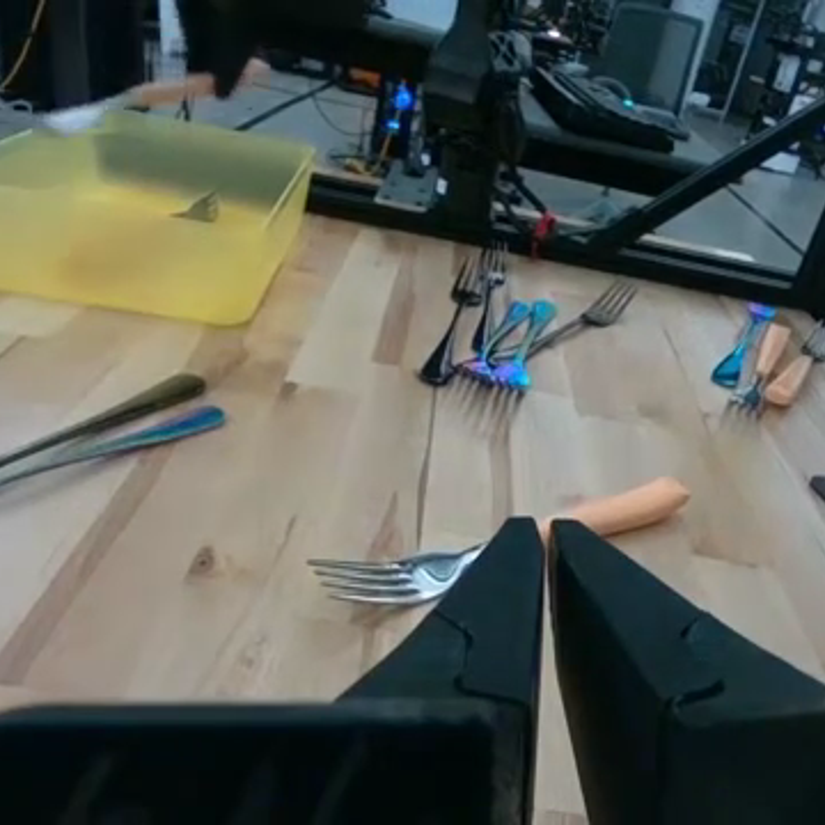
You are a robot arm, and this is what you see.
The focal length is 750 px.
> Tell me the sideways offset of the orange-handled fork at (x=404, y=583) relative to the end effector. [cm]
4.1 cm left.
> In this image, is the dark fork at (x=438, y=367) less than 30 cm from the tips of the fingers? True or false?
False.
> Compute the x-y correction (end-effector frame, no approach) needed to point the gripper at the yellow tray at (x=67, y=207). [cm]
24.5 cm left, then 2.6 cm up.
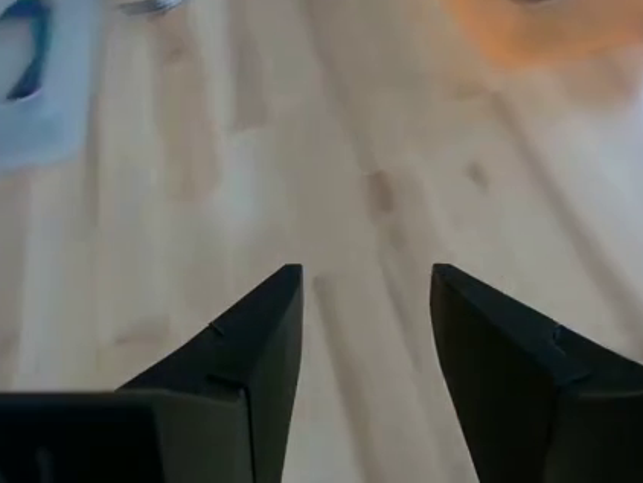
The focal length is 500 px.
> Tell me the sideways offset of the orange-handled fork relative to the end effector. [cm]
17.2 cm left.
